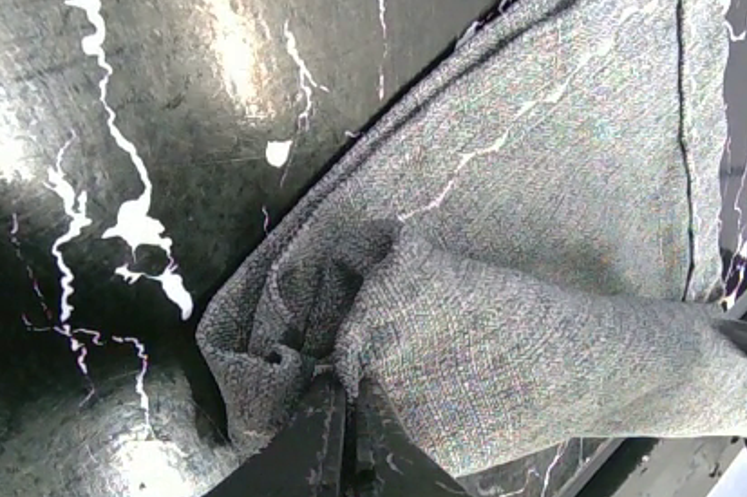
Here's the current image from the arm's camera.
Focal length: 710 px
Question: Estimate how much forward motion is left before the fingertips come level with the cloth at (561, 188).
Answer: 7.5 cm

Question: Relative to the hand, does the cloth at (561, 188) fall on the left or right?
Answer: Right

